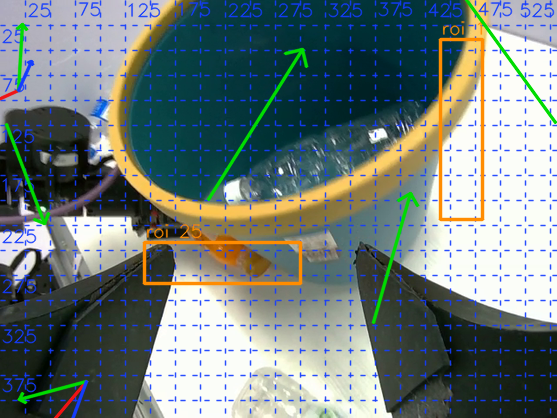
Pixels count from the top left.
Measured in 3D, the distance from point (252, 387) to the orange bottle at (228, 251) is 0.162 m.
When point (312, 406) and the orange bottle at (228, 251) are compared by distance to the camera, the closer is point (312, 406).
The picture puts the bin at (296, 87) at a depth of 0.365 m.
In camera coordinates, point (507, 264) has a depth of 0.364 m.
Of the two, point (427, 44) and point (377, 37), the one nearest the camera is point (427, 44).
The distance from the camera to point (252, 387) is 0.346 m.
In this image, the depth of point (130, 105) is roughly 0.256 m.
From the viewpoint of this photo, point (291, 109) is 0.384 m away.
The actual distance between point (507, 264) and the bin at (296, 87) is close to 0.297 m.
